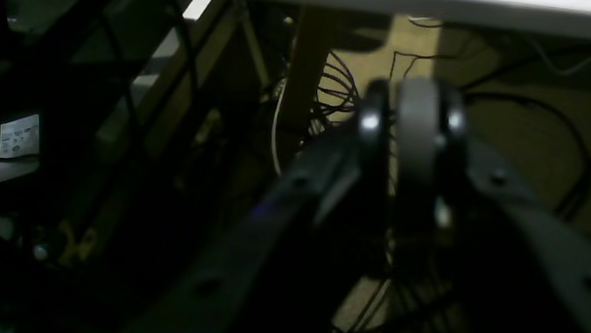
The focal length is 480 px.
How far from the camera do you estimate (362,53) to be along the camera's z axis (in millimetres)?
1160

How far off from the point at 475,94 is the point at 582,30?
99.0cm

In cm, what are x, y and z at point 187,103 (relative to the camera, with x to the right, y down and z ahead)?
(-16.0, -9.9, 79.1)

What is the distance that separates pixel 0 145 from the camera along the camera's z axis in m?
0.63

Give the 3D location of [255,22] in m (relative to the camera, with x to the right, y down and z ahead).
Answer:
(-0.075, -0.285, 0.967)

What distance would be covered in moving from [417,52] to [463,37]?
0.13m

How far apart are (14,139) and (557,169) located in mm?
867

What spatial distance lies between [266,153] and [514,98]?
55.2 centimetres

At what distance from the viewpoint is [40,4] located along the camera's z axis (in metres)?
0.79

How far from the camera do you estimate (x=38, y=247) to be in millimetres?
601

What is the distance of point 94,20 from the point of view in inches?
29.72

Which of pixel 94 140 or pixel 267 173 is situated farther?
pixel 267 173

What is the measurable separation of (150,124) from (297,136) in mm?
316

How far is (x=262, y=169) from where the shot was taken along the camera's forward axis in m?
0.96

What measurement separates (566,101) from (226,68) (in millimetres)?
713

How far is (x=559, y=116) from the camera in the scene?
36.62 inches

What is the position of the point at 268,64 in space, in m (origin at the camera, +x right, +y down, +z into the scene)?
(-0.052, -0.216, 1.031)

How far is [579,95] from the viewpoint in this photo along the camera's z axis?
0.94 meters

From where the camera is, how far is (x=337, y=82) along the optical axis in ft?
3.57
